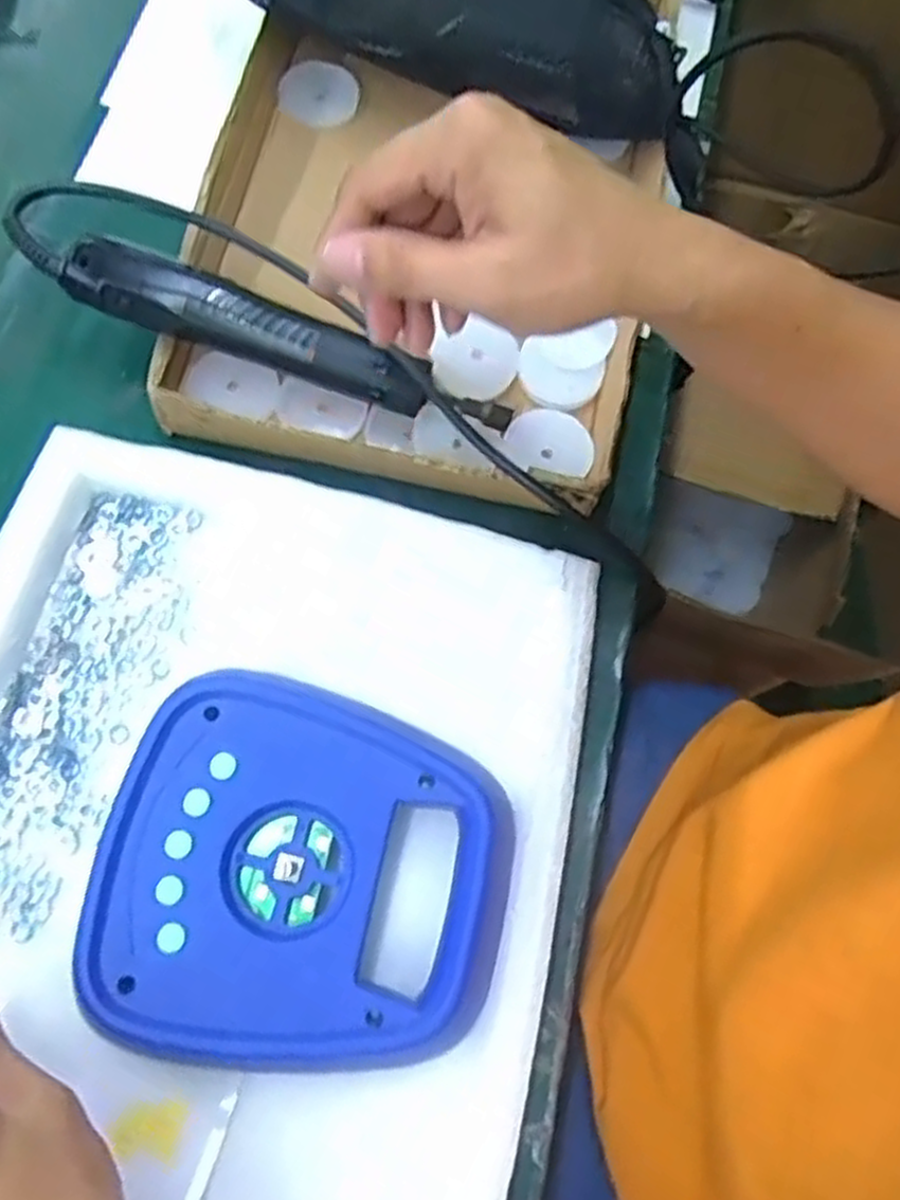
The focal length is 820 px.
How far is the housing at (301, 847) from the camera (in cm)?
35.8
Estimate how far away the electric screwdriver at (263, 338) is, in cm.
45.3
